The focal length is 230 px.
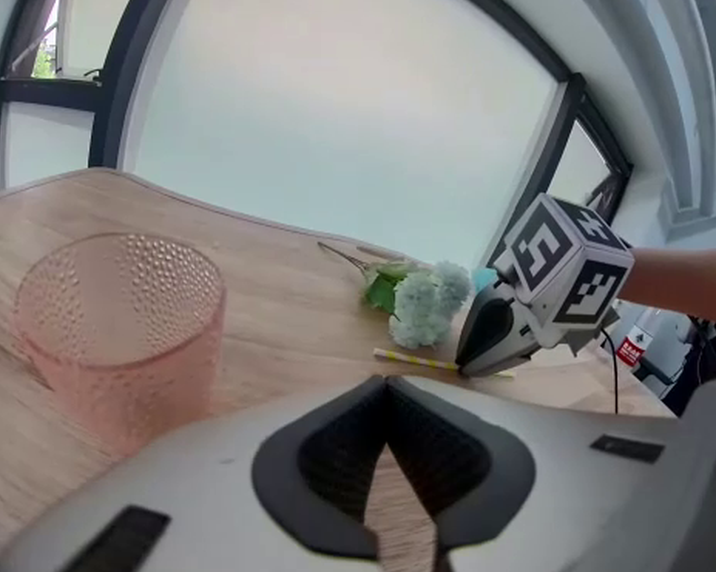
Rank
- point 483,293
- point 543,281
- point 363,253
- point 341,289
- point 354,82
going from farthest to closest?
point 354,82 > point 363,253 > point 341,289 > point 483,293 > point 543,281

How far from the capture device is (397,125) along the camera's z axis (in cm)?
67.7

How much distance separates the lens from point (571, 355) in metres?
0.368

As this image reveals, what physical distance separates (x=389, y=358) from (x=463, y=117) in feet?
2.991

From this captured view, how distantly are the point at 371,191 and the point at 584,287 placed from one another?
2.515 ft

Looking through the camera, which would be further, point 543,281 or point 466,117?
point 466,117

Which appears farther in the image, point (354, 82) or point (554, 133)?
point (554, 133)

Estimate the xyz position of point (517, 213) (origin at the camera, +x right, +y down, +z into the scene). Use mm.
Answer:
(725, -319, 882)

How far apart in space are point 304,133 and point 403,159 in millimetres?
354

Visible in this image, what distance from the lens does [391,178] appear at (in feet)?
2.546

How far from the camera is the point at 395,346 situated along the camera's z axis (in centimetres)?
24.8

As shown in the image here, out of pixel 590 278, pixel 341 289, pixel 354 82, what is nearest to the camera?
pixel 590 278

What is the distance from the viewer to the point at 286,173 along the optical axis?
27.88 inches

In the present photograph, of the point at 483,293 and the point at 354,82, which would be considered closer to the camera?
the point at 483,293

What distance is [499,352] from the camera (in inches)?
7.91

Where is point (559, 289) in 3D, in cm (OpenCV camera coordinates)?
(13.4, 0.6, 12.4)

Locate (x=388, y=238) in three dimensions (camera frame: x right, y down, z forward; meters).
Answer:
(0.119, -0.190, 0.904)

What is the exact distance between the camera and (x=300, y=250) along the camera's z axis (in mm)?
376

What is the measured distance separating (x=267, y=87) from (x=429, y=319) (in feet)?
2.629

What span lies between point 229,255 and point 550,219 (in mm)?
341

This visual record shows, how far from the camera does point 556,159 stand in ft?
2.413

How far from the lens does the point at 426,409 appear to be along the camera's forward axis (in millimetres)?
79

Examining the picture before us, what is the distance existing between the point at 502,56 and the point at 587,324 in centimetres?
109.6
